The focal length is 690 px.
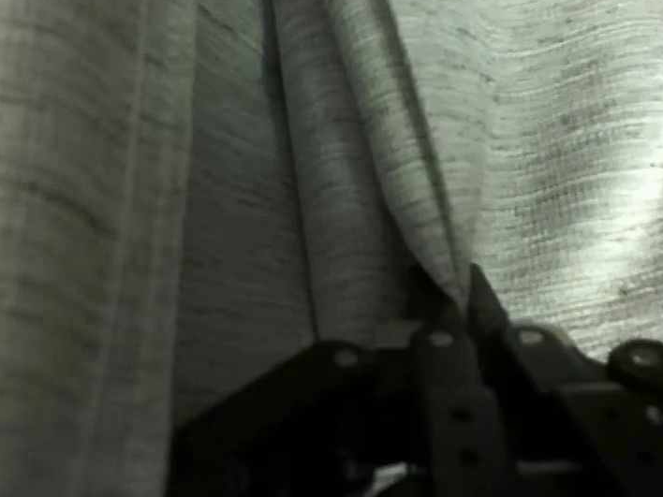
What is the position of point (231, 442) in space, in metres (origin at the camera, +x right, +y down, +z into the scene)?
(-0.014, 0.028, 0.100)

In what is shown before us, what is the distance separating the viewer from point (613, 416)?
0.10 metres

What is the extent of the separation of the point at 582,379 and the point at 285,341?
0.207 feet

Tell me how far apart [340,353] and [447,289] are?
35 millimetres

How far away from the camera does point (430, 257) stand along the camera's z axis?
0.471 feet

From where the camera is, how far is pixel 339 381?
11.5 cm

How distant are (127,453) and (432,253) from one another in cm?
7.7

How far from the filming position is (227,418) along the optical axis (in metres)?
0.10

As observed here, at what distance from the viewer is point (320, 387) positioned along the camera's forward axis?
112 mm

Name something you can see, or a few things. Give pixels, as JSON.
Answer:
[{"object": "curtain", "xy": [5, 163]}]

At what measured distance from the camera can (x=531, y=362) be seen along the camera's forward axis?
0.12 meters

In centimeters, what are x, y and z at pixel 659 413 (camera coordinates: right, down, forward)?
(5.4, 2.7, 11.6)

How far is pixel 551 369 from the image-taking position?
0.390ft

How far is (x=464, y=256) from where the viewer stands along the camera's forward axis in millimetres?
145
